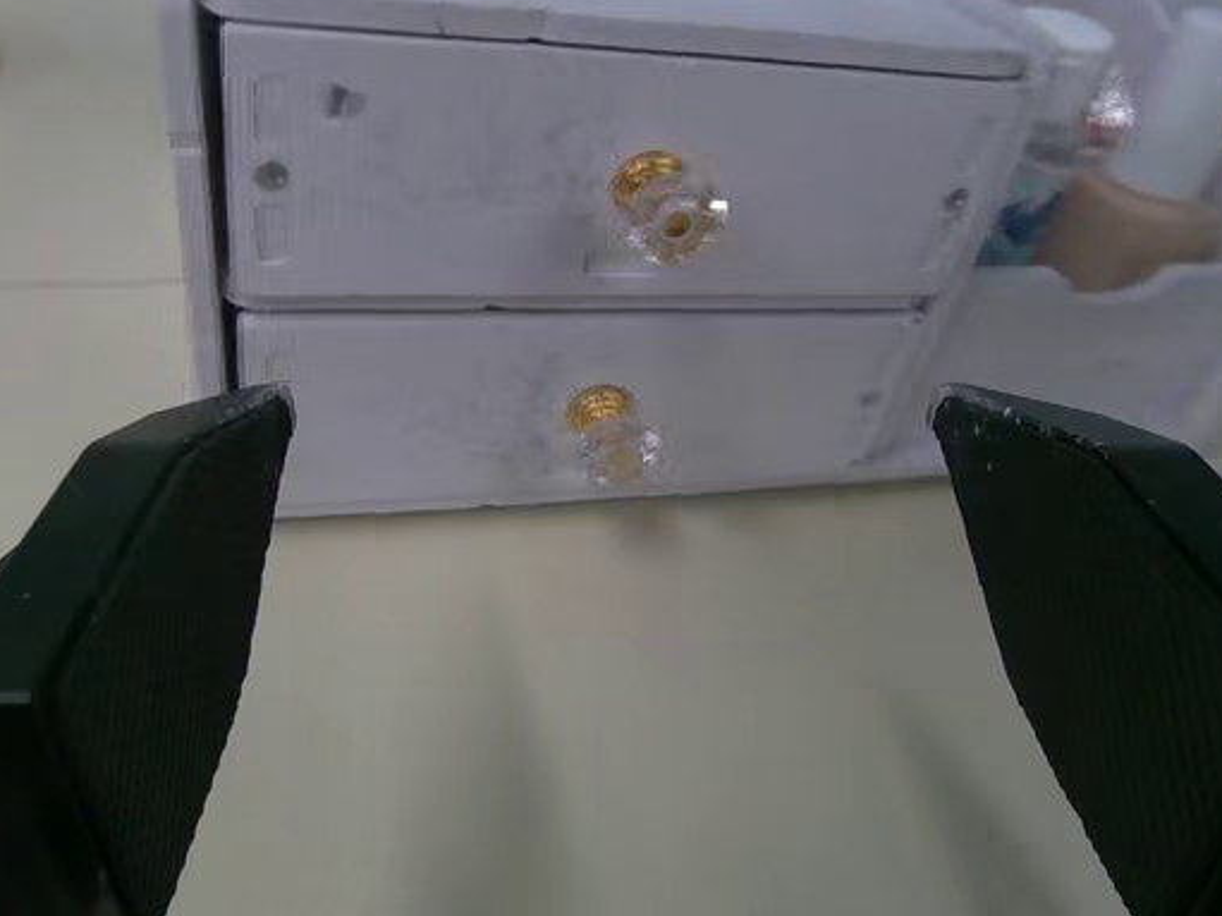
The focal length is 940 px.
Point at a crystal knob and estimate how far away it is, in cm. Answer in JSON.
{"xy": [675, 211], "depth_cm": 17.4}
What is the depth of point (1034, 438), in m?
0.083
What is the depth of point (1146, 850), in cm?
6.6
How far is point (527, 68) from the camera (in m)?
0.161
